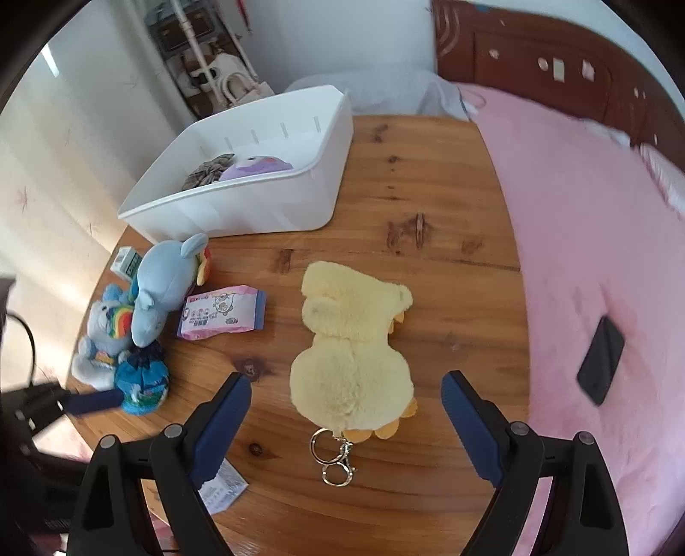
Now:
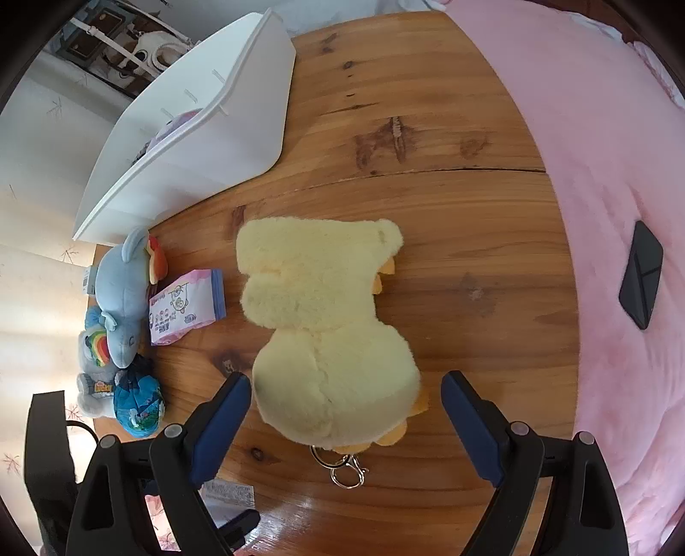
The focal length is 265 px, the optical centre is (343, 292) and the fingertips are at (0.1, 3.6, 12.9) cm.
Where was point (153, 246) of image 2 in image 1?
[206, 254]
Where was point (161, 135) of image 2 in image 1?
[243, 167]
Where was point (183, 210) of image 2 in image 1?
[235, 235]
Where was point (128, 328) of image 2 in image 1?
[159, 313]
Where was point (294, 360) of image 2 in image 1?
[337, 355]
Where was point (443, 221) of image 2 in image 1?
[439, 295]
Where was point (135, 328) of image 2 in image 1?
[163, 316]
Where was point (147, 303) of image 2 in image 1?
[183, 299]
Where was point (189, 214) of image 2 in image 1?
[239, 241]
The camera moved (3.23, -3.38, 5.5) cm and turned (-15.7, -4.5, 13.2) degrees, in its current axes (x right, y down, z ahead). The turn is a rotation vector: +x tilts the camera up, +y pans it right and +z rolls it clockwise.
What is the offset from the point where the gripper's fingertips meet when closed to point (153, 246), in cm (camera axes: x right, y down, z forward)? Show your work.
Match in image 1: (206, 254)
Lens distortion: too large to triangulate
Depth: about 19.4 cm
Right of the camera: about -17.4 cm
Down from the camera: about -4.2 cm
From the fingertips = (right, down, depth) - fingertips = (-17.4, -4.2, 19.4) - (0.1, 3.6, 12.9) = (-17.5, -7.8, 6.5) cm
Would closing now pinch that exact spot? no
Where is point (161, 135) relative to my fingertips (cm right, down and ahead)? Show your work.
Match in image 1: (243, 167)
Lens distortion: too large to triangulate
Depth: about 15.8 cm
Right of the camera: about -15.9 cm
Down from the camera: about -13.7 cm
From the fingertips = (right, down, depth) - fingertips = (-15.9, -13.7, 15.8) - (0.1, 3.6, 12.9) = (-16.0, -17.3, 2.9) cm
Would closing now pinch that exact spot? no
